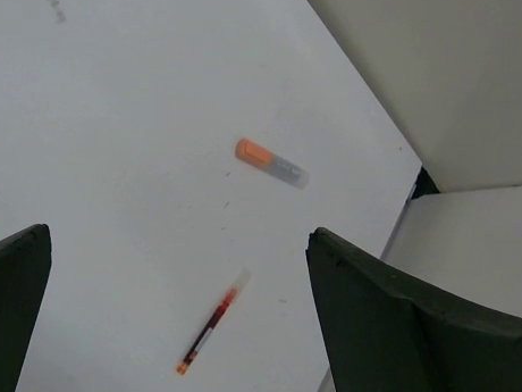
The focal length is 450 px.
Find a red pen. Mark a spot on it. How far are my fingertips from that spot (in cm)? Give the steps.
Where the fingertips would meet: at (177, 237), depth ≈ 14.9 cm
Red pen: at (236, 288), depth ≈ 53.4 cm
Ahead = object depth − fingertip depth = 53.4 − 14.9 = 38.5 cm
Right of the fingertips ≈ 5.6 cm
Down from the fingertips ≈ 11.1 cm
Straight-line distance = √(ahead² + right² + down²) = √(38.5² + 5.6² + 11.1²) = 40.5 cm
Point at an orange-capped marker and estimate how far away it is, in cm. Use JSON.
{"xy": [249, 151], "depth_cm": 54.9}
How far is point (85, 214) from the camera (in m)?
0.448
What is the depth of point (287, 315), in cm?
57.1
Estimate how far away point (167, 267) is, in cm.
49.0
